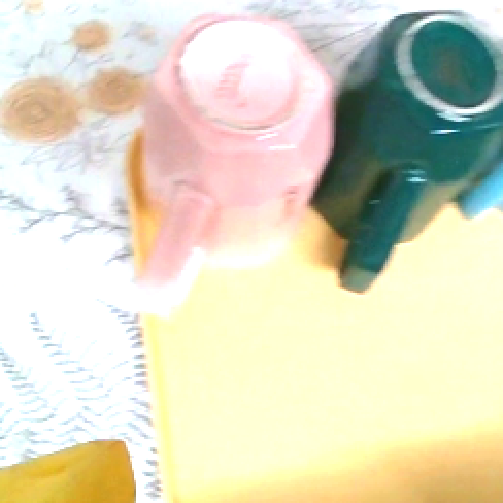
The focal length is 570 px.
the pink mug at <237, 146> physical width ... 70 mm
